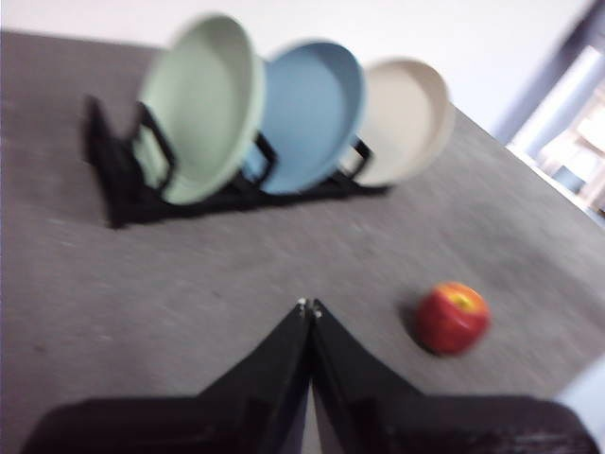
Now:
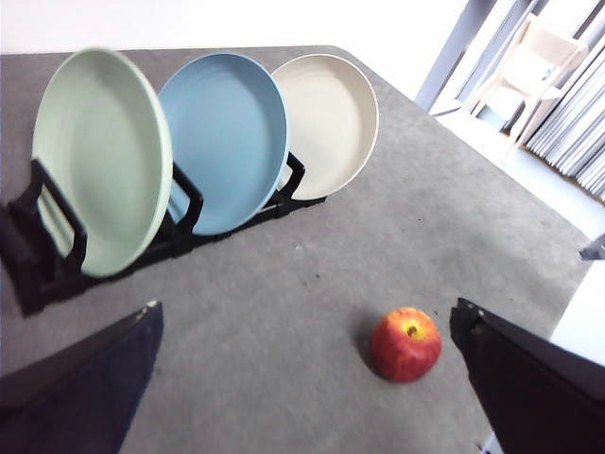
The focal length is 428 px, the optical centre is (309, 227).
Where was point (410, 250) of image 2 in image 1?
[466, 250]
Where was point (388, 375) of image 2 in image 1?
[430, 345]
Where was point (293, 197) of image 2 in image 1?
[355, 180]
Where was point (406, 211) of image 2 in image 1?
[466, 217]
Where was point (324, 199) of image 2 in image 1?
[384, 190]
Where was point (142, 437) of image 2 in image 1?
[194, 341]
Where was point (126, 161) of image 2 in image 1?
[216, 111]
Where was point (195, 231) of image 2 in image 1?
[263, 188]
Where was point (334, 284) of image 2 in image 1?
[385, 262]
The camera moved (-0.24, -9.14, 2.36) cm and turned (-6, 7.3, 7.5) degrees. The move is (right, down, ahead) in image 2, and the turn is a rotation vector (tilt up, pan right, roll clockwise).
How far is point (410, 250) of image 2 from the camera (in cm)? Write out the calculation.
Same point in image 1: (466, 250)
Lens distortion: small
Corrected for the turn = (466, 250) rotated by (6, -7.3, -7.5) degrees = (406, 189)
Parallax in y = 189 - 250 = -61 px
Pixels from centre = 189 - 227 = -38 px
Depth = (focal length × move down - pixels from centre × move ahead) / parallax = (428 × (-9.14) - (-38) × 2.36) / (-61) = (-3911.92 - (-89.68)) / (-61) = -3822.24 / (-61) = 62.7 cm
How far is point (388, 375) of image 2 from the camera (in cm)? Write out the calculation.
Same point in image 1: (430, 345)
Lens distortion: small
Corrected for the turn = (430, 345) rotated by (6, -7.3, -7.5) degrees = (382, 283)
Parallax in y = 283 - 375 = -92 px
Pixels from centre = 283 - 227 = 56 px
Depth = (focal length × move down - pixels from centre × move ahead) / parallax = (428 × (-9.14) - 56 × 2.36) / (-92) = (-3911.92 - 132.16) / (-92) = -4044.08 / (-92) = 44.0 cm
